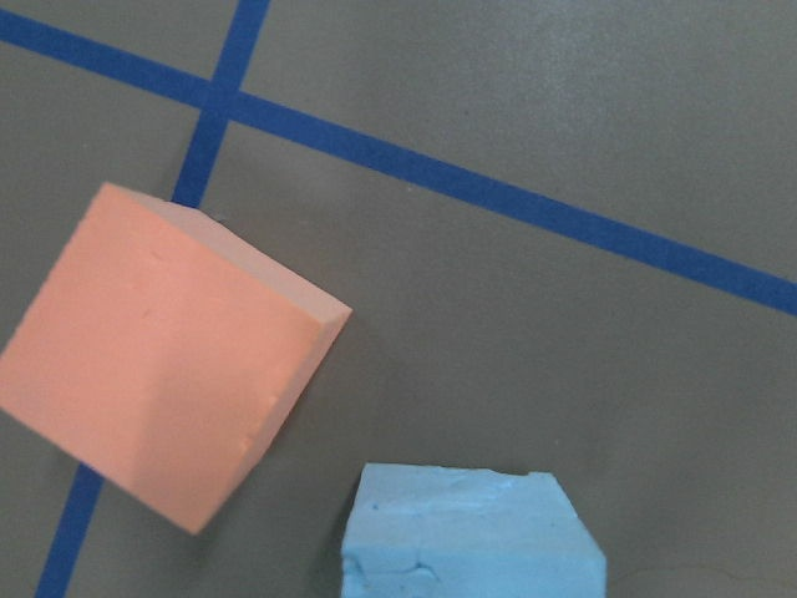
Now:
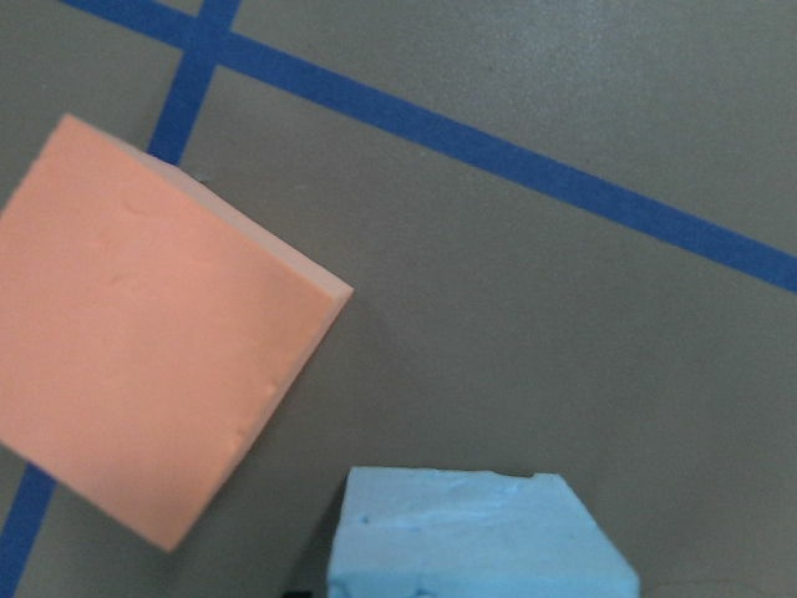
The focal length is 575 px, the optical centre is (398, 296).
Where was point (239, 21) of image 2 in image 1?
[247, 82]
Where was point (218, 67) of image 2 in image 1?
[230, 123]
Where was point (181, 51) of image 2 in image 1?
[198, 110]
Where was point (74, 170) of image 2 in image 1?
[111, 227]
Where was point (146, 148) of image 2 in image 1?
[171, 196]
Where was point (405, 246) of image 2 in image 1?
[396, 270]
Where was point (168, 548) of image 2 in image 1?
[195, 532]
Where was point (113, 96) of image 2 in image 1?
[143, 151]
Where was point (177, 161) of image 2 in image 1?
[198, 204]
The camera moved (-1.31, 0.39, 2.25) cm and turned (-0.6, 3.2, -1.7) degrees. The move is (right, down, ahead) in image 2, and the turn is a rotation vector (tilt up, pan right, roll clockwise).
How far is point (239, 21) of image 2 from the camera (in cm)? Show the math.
In image 1: (247, 82)
Lens distortion: small
Without the rotation = (247, 82) rotated by (0.6, -3.2, 1.7) degrees = (218, 67)
Disparity in y = 67 - 21 = 46 px
Pixels from centre = 67 - 296 = -229 px
Depth = (focal length * move down - pixels from centre * move ahead) / disparity = (575 * 0.39 - (-229) * 2.25) / 46 = (224.25 - (-515.25)) / 46 = 739.5 / 46 = 16.1 cm
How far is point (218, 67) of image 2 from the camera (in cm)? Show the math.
In image 1: (230, 123)
Lens distortion: small
Without the rotation = (230, 123) rotated by (0.6, -3.2, 1.7) degrees = (199, 108)
Disparity in y = 108 - 67 = 41 px
Pixels from centre = 108 - 296 = -188 px
Depth = (focal length * move down - pixels from centre * move ahead) / disparity = (575 * 0.39 - (-188) * 2.25) / 41 = (224.25 - (-423)) / 41 = 647.25 / 41 = 15.8 cm
